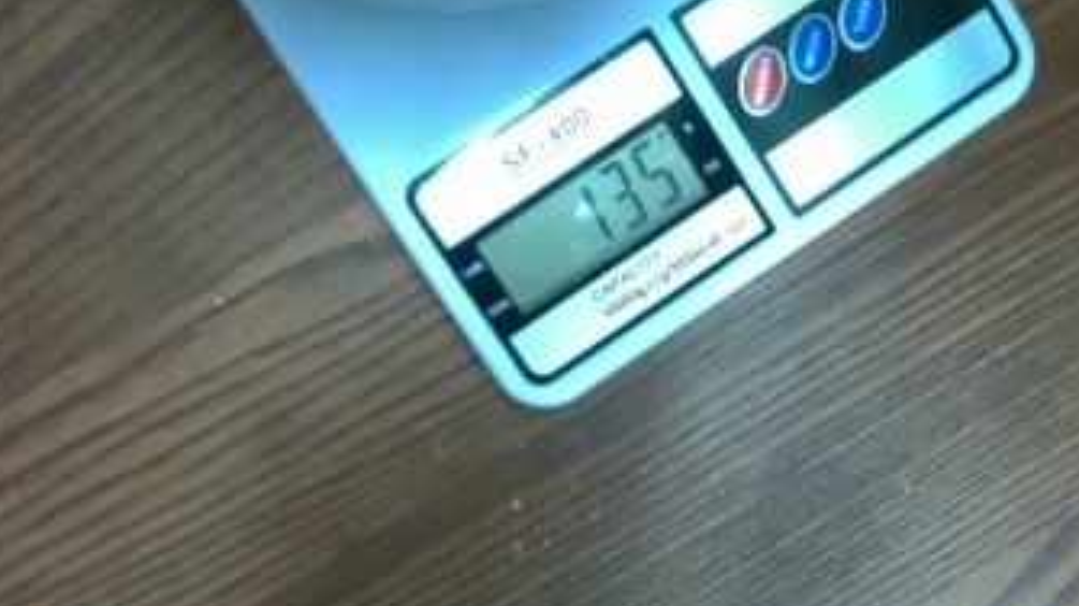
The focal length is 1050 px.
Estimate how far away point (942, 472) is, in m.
0.269
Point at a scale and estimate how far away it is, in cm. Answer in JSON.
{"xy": [616, 124], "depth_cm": 24.3}
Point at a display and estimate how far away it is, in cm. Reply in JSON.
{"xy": [607, 207], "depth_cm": 24.7}
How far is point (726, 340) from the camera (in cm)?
26.6
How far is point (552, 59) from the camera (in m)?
0.240
